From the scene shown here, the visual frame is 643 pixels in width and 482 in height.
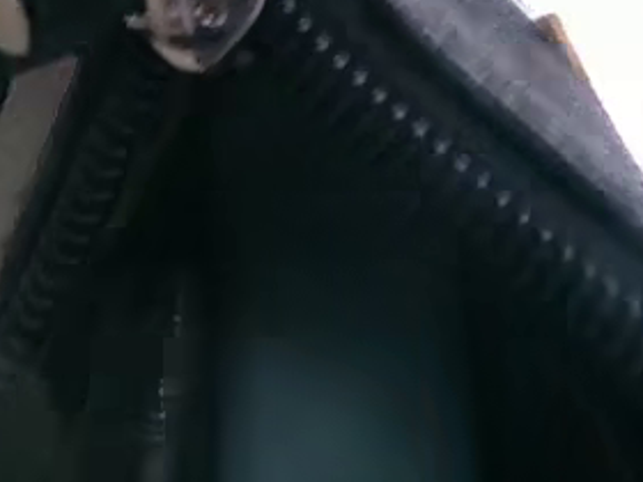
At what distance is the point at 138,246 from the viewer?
7.4 centimetres

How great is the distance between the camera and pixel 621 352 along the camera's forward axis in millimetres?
67

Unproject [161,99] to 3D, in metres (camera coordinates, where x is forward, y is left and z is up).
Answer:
(0.069, 0.012, 0.011)

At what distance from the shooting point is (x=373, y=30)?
0.068 metres

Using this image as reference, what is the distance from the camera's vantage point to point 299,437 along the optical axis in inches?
2.78

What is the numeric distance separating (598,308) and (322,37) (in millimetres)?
28

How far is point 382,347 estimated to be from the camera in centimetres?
7.4

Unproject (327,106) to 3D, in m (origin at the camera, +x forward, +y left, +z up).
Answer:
(0.068, 0.000, 0.010)

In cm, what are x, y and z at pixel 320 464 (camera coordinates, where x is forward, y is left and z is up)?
(7.1, 0.0, -1.7)

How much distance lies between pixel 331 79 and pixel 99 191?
0.021 metres

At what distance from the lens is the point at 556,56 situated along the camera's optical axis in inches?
3.44

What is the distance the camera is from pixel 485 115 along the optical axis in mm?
70

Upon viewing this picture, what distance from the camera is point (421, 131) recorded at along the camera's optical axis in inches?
2.69

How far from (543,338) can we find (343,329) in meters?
0.015

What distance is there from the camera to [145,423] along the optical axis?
0.066 meters
